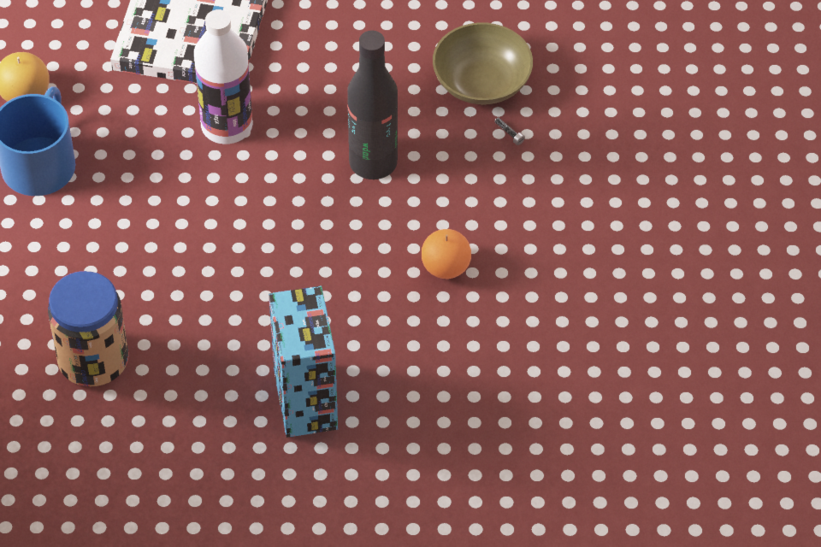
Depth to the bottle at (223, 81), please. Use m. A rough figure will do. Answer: 3.2 m
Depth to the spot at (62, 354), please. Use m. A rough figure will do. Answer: 3.1 m
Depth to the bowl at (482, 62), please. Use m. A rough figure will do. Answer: 3.4 m
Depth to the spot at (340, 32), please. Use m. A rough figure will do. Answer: 3.4 m
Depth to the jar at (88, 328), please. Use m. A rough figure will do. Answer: 3.0 m
